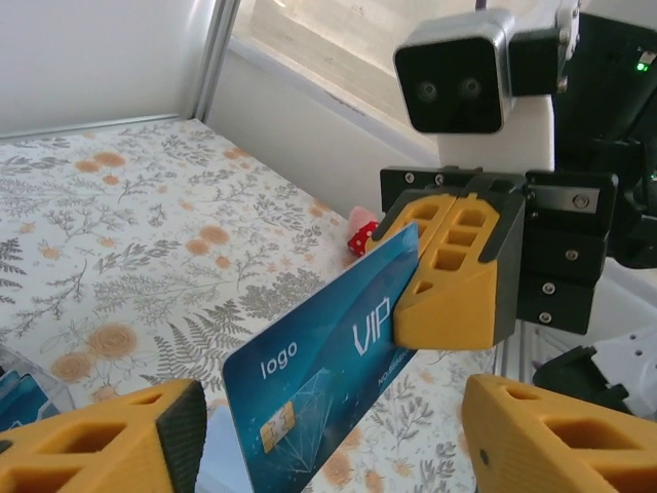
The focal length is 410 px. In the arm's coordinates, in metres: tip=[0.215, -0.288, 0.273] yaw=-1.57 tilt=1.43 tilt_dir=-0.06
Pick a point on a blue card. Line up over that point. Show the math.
Blue card: pixel (318, 370)
Where the gripper would land: (307, 434)
Offset right in the picture ≈ -0.002 m
Offset up in the picture ≈ 0.012 m
Picture right, in the arm's axes = (cos(yaw), sin(yaw)) = (cos(-1.57), sin(-1.57)) = (0.001, -1.000)
Picture up, in the arm's axes = (-sin(yaw), cos(yaw)) = (1.000, 0.001)
Move = offset right × picture right + offset up × picture up = -0.002 × (0.001, -1.000) + 0.012 × (1.000, 0.001) = (0.012, 0.002) m
Target = tip + move = (0.215, -0.288) + (0.012, 0.002) = (0.227, -0.286) m
Length of the move = √(0.012² + 0.002²) = 0.012 m
Lined up before the move (within 0.02 m)? 0.012 < 0.02, so yes
